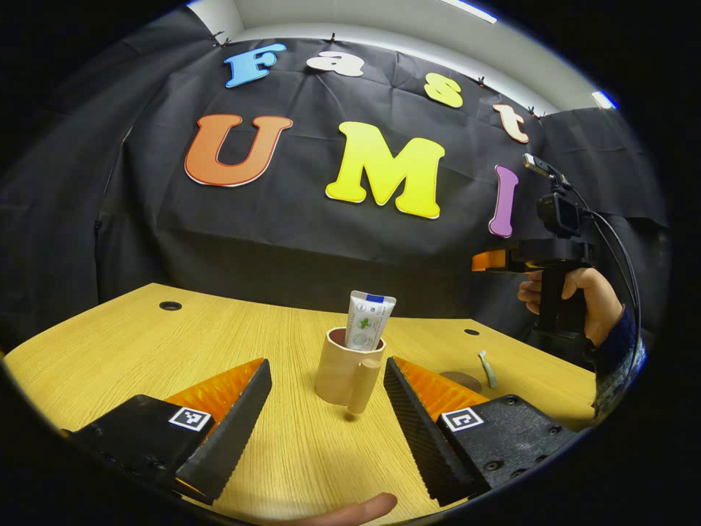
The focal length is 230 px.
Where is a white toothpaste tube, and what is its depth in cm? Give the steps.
Location: (369, 307)
Opposite edges: (347, 319), (385, 325)
Span in the image = √((385 − 347)² + (325 − 319)²) = 38 px
Real span ≈ 4.1 cm
Depth = focal length × real span / span in the image = 230 × 4.1 / 38 = 24.8 cm
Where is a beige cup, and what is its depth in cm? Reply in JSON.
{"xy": [339, 360], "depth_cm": 24.2}
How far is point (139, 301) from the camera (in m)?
0.375
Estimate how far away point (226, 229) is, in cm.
55.2
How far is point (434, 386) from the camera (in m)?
0.103
